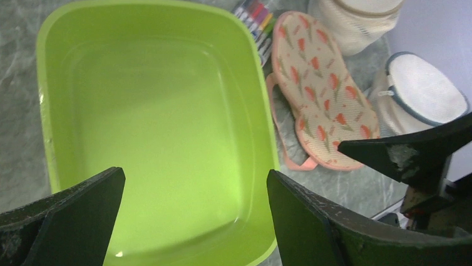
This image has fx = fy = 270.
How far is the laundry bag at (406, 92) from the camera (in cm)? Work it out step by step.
Physical size ~ 14.8 cm
Opposite edges: (373, 104), (447, 78)
Size in the image = sqrt((447 - 373)**2 + (104 - 78)**2) = 78 px
Distance from the camera = focal length * physical size / size in the image = 270 * 14.8 / 78 = 51.2 cm
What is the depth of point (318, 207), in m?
0.090
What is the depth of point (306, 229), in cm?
9.1
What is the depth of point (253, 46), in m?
0.380
